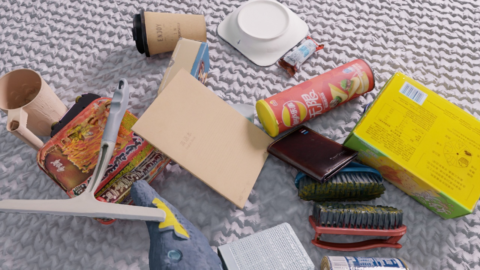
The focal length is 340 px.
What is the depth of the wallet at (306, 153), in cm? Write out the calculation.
Opposite edges: (267, 148), (357, 153)
Real span ≈ 15.2 cm
Apparent span = sqrt((357 - 267)^2 + (153 - 148)^2) = 90 px
Distance = focal length * real span / apparent span = 340 * 15.2 / 90 = 57.4 cm
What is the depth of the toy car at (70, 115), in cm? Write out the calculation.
Opposite edges: (50, 136), (99, 95)
Real span ≈ 11.9 cm
Apparent span = sqrt((99 - 50)^2 + (136 - 95)^2) = 64 px
Distance = focal length * real span / apparent span = 340 * 11.9 / 64 = 63.2 cm
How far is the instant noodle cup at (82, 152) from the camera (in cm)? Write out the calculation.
Opposite edges: (68, 110), (150, 182)
Real span ≈ 18.5 cm
Apparent span = sqrt((150 - 68)^2 + (182 - 110)^2) = 109 px
Distance = focal length * real span / apparent span = 340 * 18.5 / 109 = 57.7 cm
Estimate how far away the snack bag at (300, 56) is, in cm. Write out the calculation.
Opposite edges: (283, 69), (314, 40)
Real span ≈ 8.6 cm
Apparent span = sqrt((314 - 283)^2 + (69 - 40)^2) = 42 px
Distance = focal length * real span / apparent span = 340 * 8.6 / 42 = 69.6 cm
